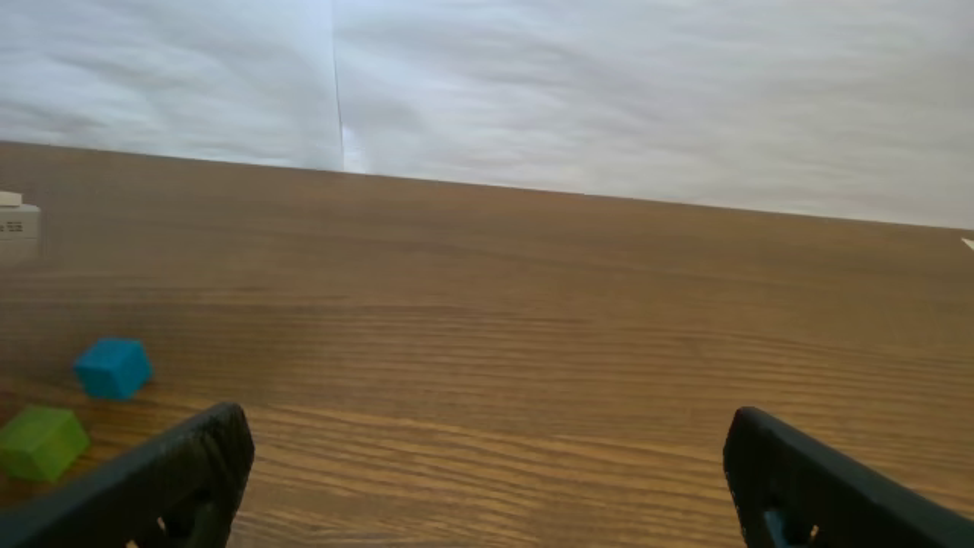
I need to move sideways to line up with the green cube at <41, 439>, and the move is 0.230 m to the left.
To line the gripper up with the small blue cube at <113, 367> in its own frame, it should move 0.228 m to the left and 0.115 m down.
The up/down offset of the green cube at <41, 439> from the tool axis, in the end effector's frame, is 0.119 m down.
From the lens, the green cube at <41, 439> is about 0.255 m away.
